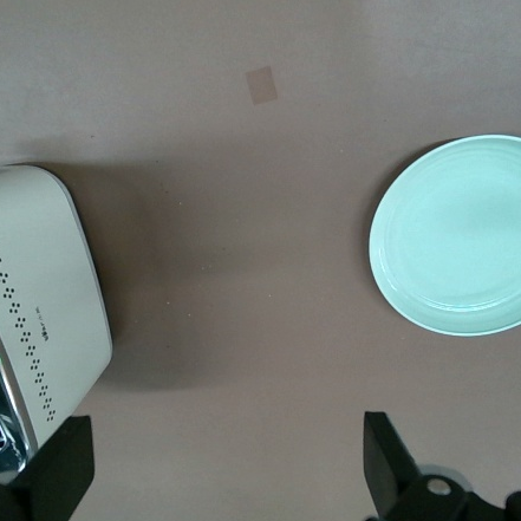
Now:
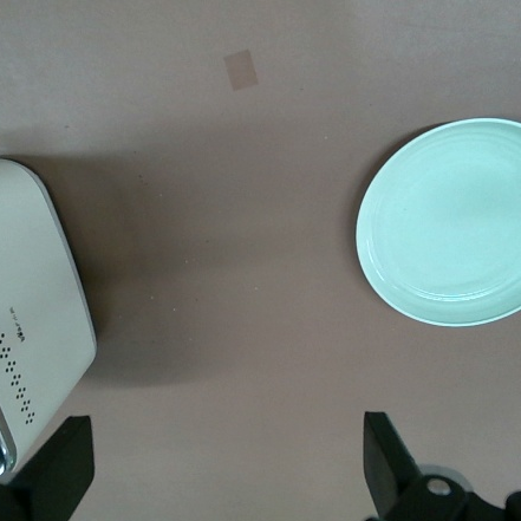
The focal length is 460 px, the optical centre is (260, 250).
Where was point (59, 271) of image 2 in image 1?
[81, 274]
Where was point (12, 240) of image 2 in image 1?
[39, 243]
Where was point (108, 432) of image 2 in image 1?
[119, 436]
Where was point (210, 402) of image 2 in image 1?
[222, 407]
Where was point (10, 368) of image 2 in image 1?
[34, 365]
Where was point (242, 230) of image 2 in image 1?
[258, 239]
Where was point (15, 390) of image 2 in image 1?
[39, 387]
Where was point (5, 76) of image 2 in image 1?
[36, 87]
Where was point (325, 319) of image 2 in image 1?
[336, 327]
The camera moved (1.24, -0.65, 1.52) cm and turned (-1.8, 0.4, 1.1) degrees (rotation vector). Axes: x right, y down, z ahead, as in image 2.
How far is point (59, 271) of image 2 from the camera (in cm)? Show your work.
In image 1: (81, 274)
Lens distortion: small
Without the rotation = (81, 274) rotated by (1.8, -0.4, -1.1) degrees = (78, 263)
Parallax in x = 78 - 59 = 19 px
Pixels from centre = 78 - 260 = -182 px
Depth = (focal length · move right - pixels from centre · move ahead) / parallax = (460 · 1.24 - (-182) · 1.52) / 19 = (570.4 - (-276.64)) / 19 = 847.04 / 19 = 44.6 cm
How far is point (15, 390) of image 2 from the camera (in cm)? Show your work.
In image 1: (39, 387)
Lens distortion: small
Without the rotation = (39, 387) rotated by (1.8, -0.4, -1.1) degrees = (40, 376)
Parallax in x = 40 - 15 = 25 px
Pixels from centre = 40 - 260 = -220 px
Depth = (focal length · move right - pixels from centre · move ahead) / parallax = (460 · 1.24 - (-220) · 1.52) / 25 = (570.4 - (-334.4)) / 25 = 904.8 / 25 = 36.2 cm
